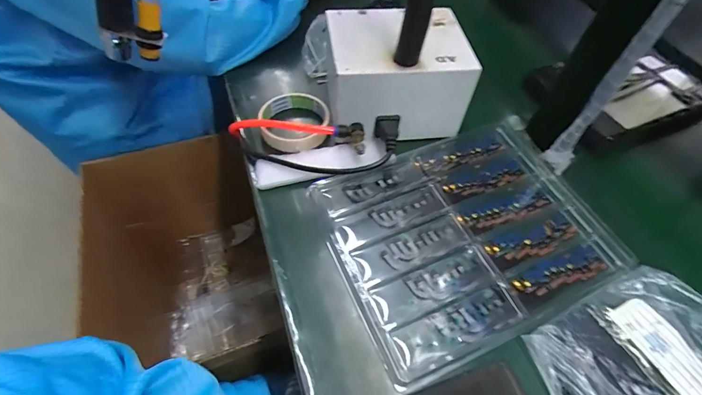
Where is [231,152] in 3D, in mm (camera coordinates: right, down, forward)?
(-243, -92, 753)

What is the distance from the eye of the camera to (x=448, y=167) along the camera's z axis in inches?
17.30

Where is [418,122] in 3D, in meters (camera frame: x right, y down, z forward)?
(0.082, -0.090, 0.446)

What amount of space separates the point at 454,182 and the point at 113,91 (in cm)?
56.3

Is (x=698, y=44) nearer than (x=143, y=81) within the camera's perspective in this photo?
No

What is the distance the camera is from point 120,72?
582 mm

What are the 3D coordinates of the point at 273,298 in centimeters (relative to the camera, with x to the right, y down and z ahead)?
(-17.1, 22.1, 81.2)

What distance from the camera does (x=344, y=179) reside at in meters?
0.415

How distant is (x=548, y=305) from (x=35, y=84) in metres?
0.749

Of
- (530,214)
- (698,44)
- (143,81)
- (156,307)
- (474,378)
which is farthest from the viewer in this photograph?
(698,44)

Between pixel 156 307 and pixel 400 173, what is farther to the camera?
pixel 156 307

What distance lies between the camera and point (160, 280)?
928 millimetres

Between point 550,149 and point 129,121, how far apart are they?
0.667m

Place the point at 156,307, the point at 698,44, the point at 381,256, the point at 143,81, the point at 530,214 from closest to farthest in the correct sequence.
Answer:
the point at 381,256, the point at 530,214, the point at 143,81, the point at 156,307, the point at 698,44

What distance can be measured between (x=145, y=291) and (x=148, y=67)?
0.591 meters

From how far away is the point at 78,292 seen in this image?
825mm

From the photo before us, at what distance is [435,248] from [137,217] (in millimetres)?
703

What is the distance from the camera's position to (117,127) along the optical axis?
0.655 metres

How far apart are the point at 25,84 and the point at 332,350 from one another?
1.989ft

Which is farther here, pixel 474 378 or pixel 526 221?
pixel 526 221

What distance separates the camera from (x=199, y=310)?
0.904 m

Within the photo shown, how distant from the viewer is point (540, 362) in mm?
311

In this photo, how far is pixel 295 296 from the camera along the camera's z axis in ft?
1.141
